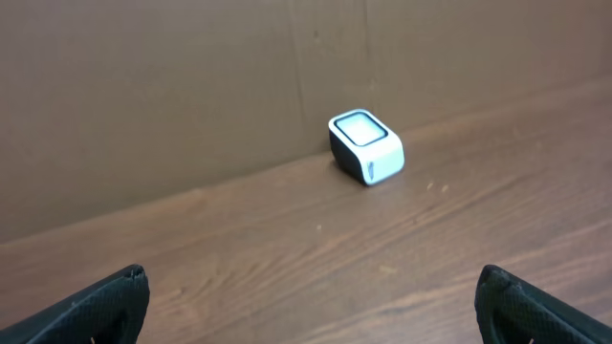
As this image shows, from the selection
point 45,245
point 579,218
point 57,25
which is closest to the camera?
point 579,218

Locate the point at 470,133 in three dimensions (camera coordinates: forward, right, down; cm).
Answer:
(63.3, 33.3, -8.2)

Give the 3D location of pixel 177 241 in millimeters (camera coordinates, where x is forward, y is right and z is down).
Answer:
(485, -205, 107)

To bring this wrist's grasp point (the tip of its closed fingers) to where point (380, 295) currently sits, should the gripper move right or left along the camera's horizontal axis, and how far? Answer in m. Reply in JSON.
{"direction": "right", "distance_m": 0.080}

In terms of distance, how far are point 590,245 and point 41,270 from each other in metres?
0.749

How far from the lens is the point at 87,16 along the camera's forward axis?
46.3cm

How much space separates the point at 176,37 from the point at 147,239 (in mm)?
332

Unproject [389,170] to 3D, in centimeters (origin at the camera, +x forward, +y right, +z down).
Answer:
(53.2, 13.9, -0.4)

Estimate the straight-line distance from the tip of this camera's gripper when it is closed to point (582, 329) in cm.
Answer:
6.5

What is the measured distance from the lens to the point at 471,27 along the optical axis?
0.631 m

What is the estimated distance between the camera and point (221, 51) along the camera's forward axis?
0.530 metres

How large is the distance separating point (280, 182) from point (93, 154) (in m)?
0.339

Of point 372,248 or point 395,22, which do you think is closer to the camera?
point 372,248

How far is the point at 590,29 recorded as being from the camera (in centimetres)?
71.2

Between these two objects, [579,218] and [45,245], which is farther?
[45,245]

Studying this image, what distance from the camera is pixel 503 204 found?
1.428 feet

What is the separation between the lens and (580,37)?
0.717m

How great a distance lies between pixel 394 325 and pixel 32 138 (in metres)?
0.624

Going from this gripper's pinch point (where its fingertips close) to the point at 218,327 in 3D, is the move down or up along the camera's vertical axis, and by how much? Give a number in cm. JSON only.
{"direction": "down", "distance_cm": 13.6}

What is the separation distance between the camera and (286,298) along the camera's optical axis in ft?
1.178

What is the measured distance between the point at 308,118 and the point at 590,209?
45.9 centimetres

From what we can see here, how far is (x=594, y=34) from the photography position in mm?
724

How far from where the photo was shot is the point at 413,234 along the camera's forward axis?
1.358ft

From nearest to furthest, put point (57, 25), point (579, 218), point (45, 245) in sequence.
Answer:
1. point (579, 218)
2. point (57, 25)
3. point (45, 245)

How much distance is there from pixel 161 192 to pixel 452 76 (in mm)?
656

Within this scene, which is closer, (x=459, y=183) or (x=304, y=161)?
(x=459, y=183)

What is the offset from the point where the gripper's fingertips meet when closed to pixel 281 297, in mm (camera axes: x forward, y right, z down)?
(266, -30, 112)
